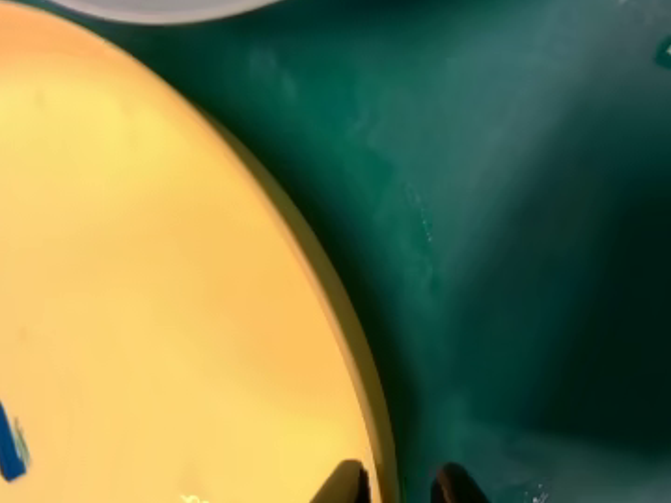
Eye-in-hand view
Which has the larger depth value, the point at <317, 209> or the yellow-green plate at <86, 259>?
The more distant is the yellow-green plate at <86, 259>.

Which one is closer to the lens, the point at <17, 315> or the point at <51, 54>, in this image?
It looks like the point at <51, 54> is nearer.

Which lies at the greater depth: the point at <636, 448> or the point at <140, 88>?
Farther: the point at <140, 88>

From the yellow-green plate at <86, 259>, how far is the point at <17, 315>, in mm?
It's about 30 mm.

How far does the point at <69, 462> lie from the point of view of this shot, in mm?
Estimated at 155 mm.

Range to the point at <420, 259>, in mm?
Close to 107 mm.

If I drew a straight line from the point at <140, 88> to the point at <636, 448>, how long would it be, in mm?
~113 mm

